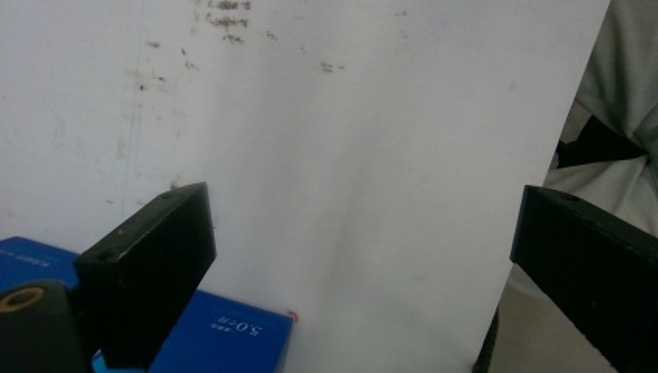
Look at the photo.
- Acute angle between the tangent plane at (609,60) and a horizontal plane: 44 degrees
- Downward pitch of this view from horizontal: 78 degrees
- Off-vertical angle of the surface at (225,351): 4 degrees
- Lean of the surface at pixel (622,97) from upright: 8 degrees
